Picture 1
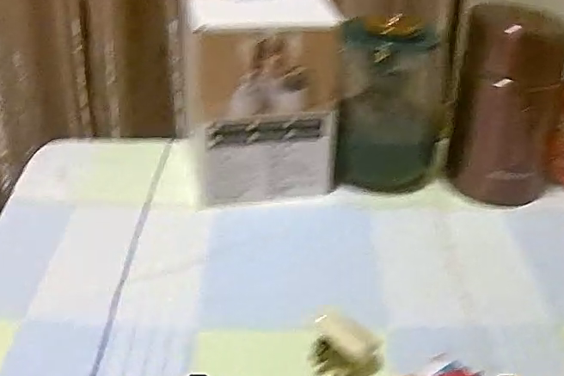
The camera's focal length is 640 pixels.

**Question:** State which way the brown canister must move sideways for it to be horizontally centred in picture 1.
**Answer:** left

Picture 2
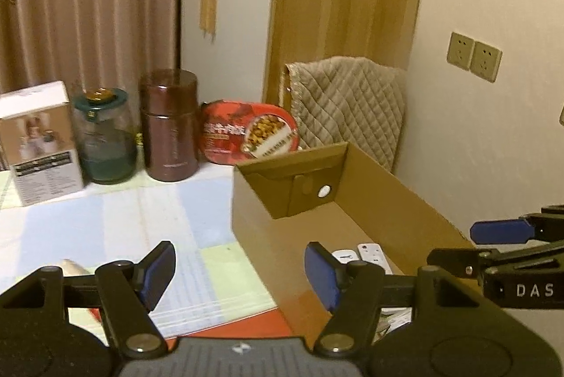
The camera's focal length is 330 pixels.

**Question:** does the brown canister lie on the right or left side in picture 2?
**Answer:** left

